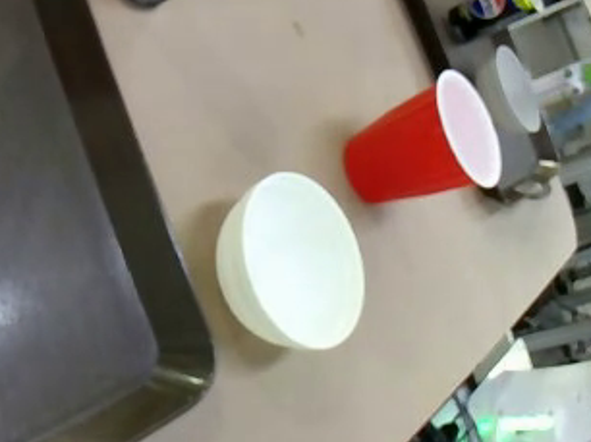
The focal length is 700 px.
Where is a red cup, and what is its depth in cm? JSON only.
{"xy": [435, 141], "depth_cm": 51.8}
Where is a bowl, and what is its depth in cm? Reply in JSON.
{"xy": [288, 265], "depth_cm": 42.9}
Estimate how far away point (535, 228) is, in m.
0.931
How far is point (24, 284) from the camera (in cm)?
32.9
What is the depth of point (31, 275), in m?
0.334
